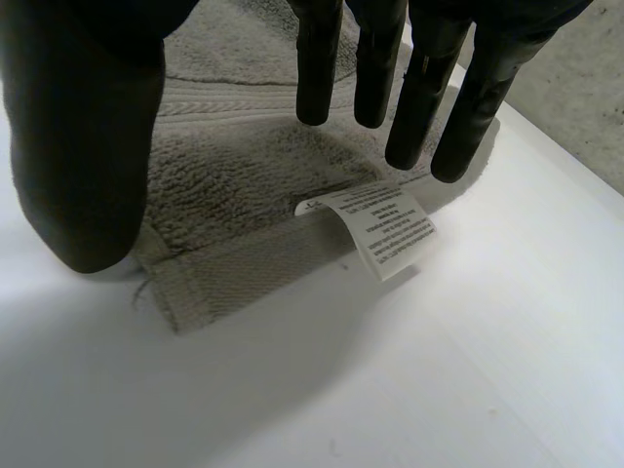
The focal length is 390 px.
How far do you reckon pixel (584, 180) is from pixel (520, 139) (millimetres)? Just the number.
104
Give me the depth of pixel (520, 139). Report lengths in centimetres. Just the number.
46.4
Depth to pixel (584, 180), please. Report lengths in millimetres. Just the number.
481
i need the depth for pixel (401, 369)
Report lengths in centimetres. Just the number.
12.2
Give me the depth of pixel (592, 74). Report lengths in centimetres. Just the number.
52.1
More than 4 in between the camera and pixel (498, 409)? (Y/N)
Y
